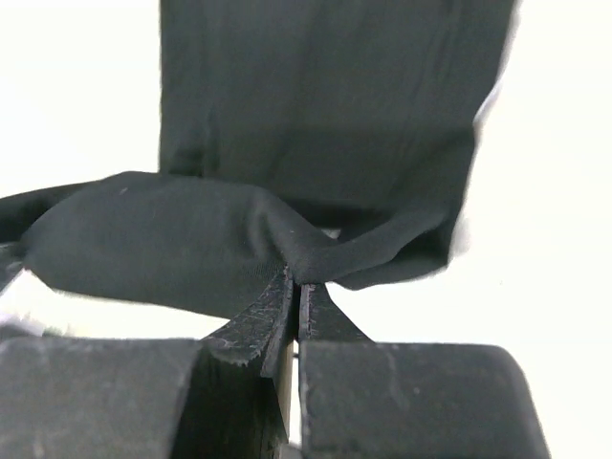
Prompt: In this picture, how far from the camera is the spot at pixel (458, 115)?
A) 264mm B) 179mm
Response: A

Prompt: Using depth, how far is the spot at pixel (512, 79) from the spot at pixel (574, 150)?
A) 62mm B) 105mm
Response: A

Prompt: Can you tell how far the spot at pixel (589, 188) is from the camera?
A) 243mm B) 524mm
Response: A

